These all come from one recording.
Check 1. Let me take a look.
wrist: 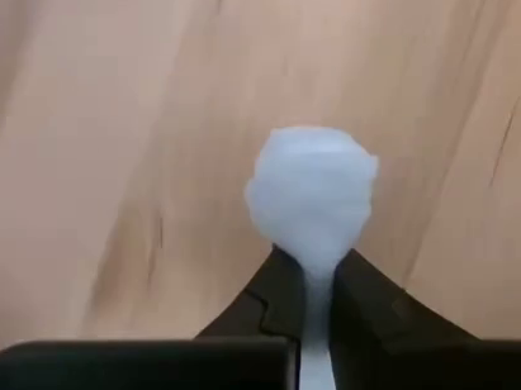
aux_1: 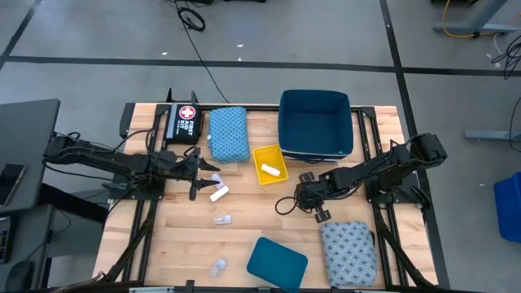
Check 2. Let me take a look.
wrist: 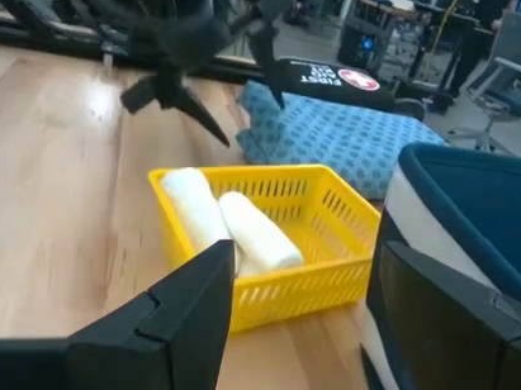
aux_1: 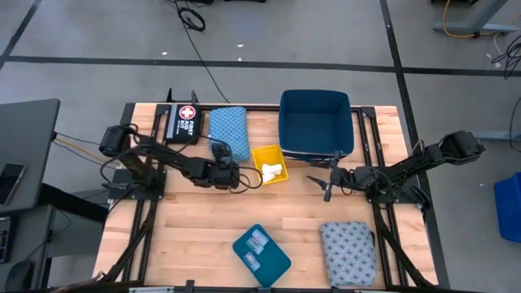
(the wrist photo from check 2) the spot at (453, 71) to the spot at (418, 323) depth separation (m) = 3.699
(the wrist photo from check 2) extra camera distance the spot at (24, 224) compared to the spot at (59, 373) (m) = 0.253
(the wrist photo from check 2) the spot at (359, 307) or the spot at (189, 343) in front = spot at (189, 343)
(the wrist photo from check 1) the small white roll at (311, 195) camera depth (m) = 0.094
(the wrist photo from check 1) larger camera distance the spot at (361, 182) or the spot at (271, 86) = spot at (271, 86)
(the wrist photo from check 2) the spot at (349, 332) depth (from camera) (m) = 0.273
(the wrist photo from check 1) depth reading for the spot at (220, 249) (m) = 0.129
